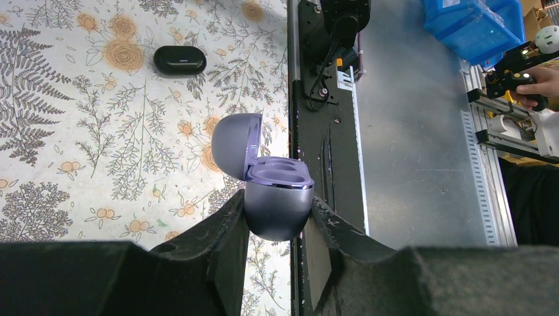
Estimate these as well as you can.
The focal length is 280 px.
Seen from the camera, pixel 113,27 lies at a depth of 35.7 centimeters.
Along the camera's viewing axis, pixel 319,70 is 47.6 centimeters out.
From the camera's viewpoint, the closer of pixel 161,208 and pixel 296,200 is pixel 296,200.
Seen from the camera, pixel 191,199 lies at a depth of 34.9 centimeters.
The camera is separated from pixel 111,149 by 32.2 centimeters.
